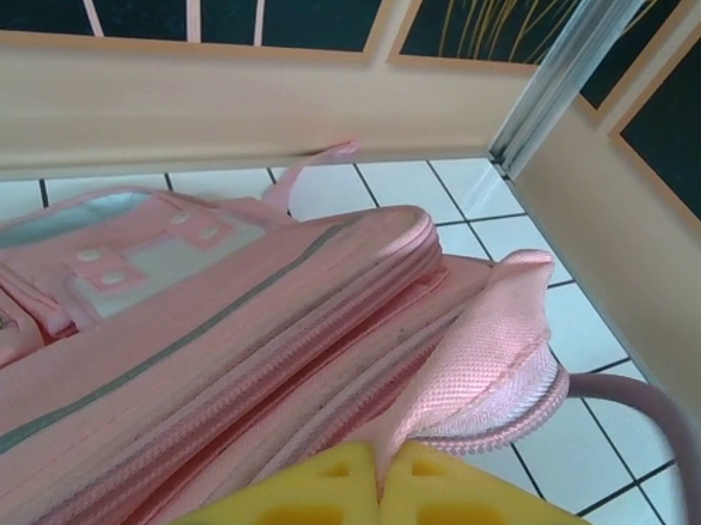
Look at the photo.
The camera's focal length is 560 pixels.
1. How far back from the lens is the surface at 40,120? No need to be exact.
18 inches
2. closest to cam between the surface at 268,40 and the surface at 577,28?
the surface at 268,40
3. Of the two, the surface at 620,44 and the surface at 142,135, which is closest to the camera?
the surface at 142,135
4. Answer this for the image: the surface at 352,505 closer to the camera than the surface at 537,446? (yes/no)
yes
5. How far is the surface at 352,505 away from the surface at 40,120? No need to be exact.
19 inches
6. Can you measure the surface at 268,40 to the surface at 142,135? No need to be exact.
6 inches
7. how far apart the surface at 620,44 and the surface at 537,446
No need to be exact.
18 inches
